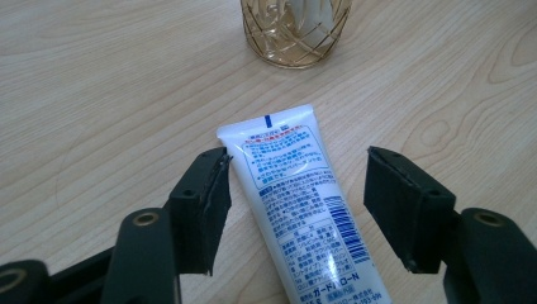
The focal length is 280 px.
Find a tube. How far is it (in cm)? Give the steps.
Location: (304, 203)
Endpoints: (263, 233), (342, 200)
Size in the image = √((342 - 263)² + (233 - 200)²) = 86 px
Actual size ≈ 4.2 cm
Distance = focal length × actual size / size in the image = 280 × 4.2 / 86 = 13.7 cm
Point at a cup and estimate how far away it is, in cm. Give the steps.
Location: (294, 32)
Endpoints: (246, 34), (340, 34)
Size in the image = 340 - 246 = 94 px
Actual size ≈ 6.3 cm
Distance = focal length × actual size / size in the image = 280 × 6.3 / 94 = 18.8 cm
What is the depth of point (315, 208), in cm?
12.9
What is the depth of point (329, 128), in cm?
17.9
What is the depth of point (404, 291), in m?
0.140
